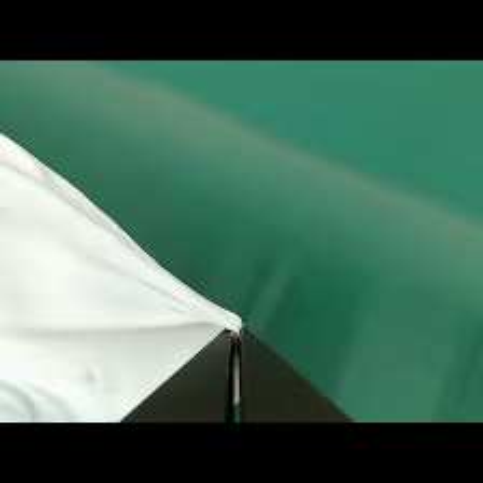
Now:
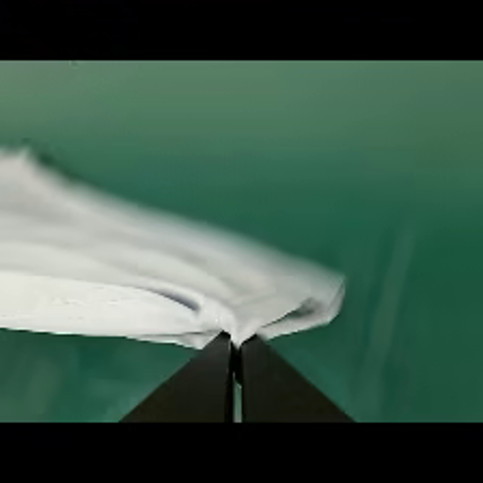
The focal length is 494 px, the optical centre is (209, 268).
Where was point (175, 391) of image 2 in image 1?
on the gripper
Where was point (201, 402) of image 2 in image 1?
on the gripper
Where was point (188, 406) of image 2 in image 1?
on the gripper
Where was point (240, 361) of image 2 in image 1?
on the gripper
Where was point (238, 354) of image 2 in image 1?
on the gripper
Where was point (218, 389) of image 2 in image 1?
on the gripper
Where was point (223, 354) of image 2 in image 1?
on the gripper
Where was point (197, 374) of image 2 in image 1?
on the gripper
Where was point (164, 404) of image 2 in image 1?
on the gripper
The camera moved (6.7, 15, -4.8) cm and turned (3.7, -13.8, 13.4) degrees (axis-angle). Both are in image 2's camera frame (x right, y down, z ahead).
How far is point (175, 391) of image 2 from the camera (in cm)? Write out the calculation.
Match in image 1: it moves with the camera, so can't triangulate
Depth ≈ 11.7 cm
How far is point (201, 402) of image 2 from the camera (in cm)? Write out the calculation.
Match in image 1: it moves with the camera, so can't triangulate
Depth ≈ 11.2 cm
